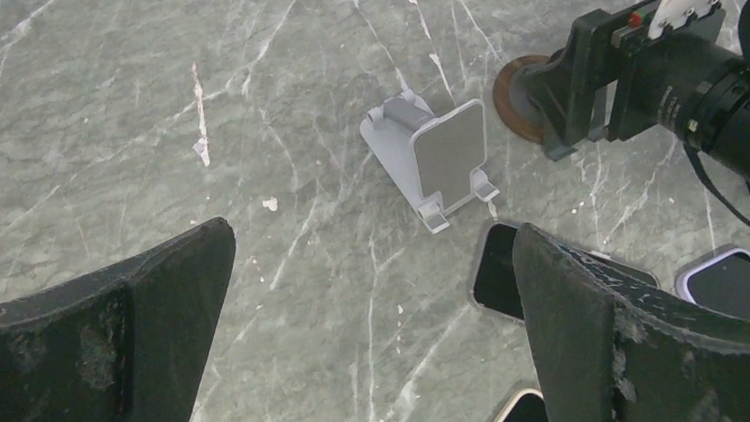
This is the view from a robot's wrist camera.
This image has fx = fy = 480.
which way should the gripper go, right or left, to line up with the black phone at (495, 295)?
Right

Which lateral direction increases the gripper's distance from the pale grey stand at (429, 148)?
Left

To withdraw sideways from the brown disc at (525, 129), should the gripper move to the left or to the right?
Left

